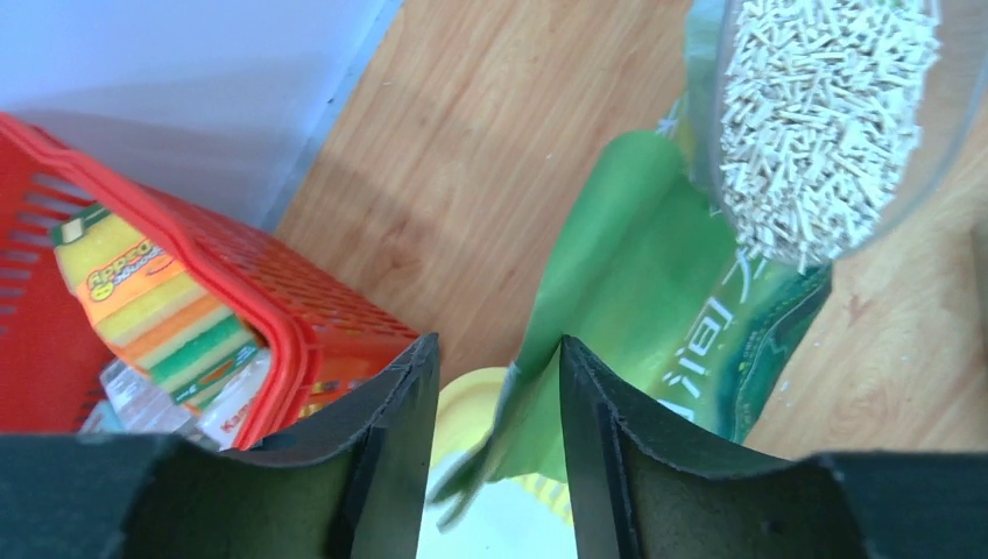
Q: Say whether the arm needs to shift left or right to align with the translucent scoop near (927, 174).
A: Right.
Q: How far in the gripper's pointing direction does the translucent scoop near (927, 174) lie beyond the fingertips?
A: 1.3 cm.
